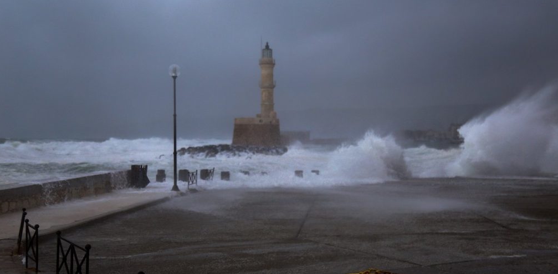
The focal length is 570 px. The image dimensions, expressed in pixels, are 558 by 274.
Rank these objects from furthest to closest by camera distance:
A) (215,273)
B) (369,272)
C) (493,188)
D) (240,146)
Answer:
(240,146), (493,188), (215,273), (369,272)

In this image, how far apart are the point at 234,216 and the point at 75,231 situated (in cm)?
310

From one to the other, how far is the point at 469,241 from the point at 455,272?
1.94 m

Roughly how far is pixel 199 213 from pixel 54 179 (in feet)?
11.1

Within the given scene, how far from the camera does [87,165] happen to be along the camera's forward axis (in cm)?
2762

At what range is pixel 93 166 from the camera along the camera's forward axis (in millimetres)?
27043

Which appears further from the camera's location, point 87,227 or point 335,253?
point 87,227

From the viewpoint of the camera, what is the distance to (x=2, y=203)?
31.9 feet

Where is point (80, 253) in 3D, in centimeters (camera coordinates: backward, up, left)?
(-707, -144, 245)

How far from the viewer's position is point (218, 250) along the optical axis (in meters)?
7.41

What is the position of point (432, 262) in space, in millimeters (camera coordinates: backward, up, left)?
(-6633, -1451, -1783)

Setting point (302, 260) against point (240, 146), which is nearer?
point (302, 260)

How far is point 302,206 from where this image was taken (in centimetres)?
1268

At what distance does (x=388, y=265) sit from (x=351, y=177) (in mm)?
16555

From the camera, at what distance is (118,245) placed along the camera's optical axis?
7724 mm

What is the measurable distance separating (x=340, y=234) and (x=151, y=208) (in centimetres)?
480

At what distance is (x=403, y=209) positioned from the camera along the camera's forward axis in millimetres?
11909

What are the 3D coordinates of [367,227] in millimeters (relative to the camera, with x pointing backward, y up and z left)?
(-9379, -1488, -1447)

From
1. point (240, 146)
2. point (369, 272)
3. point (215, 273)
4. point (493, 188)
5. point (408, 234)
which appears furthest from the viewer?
point (240, 146)

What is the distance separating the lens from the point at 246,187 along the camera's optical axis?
709 inches

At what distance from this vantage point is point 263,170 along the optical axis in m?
26.1

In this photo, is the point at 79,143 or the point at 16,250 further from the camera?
the point at 79,143

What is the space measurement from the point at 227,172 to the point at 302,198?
624 cm
